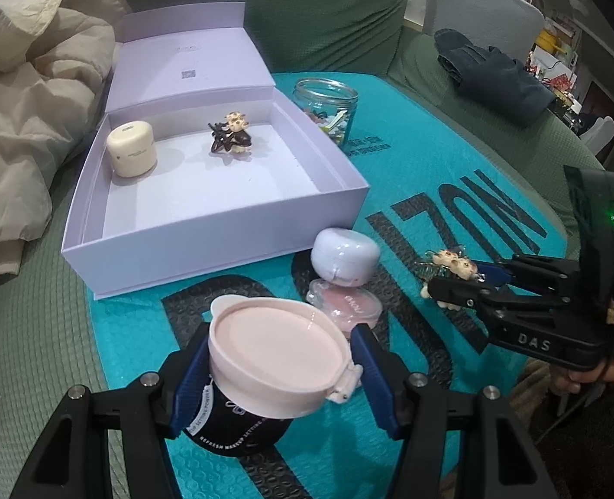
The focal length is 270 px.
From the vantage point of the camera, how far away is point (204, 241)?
162 mm

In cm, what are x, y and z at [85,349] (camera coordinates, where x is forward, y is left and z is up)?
(13.5, 16.2, -7.3)

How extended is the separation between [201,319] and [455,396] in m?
0.159

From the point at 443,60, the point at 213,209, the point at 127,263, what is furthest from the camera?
the point at 443,60

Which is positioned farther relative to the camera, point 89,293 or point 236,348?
point 89,293

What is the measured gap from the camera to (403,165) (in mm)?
338

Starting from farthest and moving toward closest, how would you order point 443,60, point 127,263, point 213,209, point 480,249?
point 443,60
point 480,249
point 213,209
point 127,263

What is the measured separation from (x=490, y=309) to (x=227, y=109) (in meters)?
0.346

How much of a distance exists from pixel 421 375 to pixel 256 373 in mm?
56

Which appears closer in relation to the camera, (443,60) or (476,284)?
(476,284)

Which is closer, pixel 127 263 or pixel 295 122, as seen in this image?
pixel 127 263

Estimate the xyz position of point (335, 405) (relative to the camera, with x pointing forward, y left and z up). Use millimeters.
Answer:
(152, -20, -101)

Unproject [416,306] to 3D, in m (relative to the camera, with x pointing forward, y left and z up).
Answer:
(0.211, -0.094, -0.047)

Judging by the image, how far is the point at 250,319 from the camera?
105 mm

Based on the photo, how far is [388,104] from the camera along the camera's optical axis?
1.529 ft

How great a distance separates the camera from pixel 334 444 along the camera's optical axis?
0.442 feet

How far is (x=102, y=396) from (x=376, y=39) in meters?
0.873

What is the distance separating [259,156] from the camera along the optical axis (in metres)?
0.284

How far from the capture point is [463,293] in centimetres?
15.7

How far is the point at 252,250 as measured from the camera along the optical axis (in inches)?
7.48

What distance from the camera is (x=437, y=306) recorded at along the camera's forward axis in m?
0.213

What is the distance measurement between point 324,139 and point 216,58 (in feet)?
0.763

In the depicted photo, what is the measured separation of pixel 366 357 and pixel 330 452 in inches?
3.68
